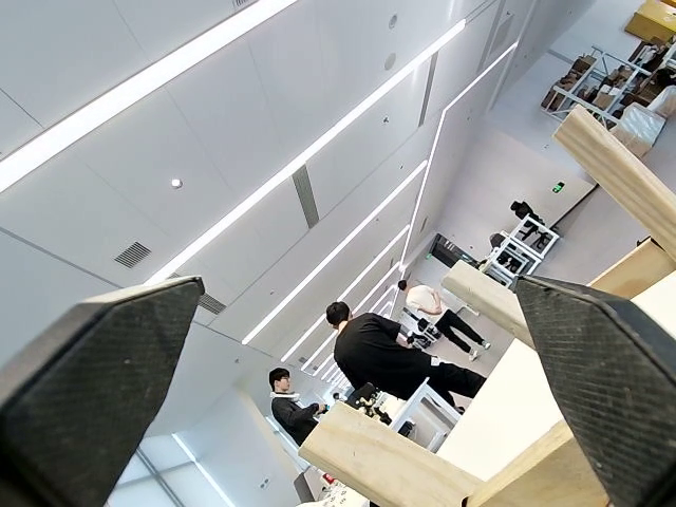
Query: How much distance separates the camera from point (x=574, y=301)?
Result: approx. 71 mm
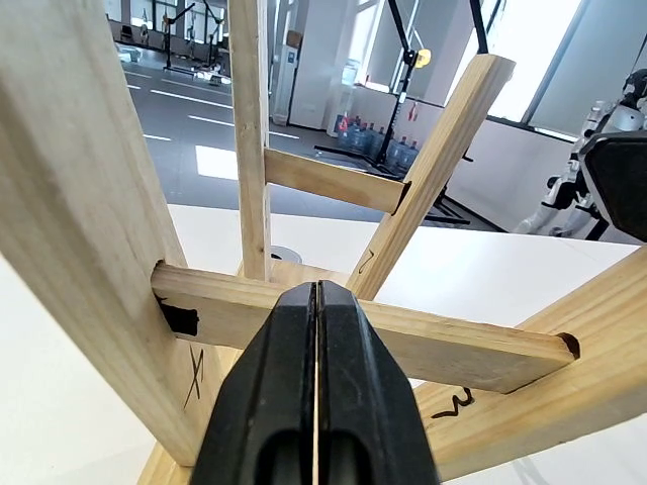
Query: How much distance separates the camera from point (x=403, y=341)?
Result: approx. 97 mm
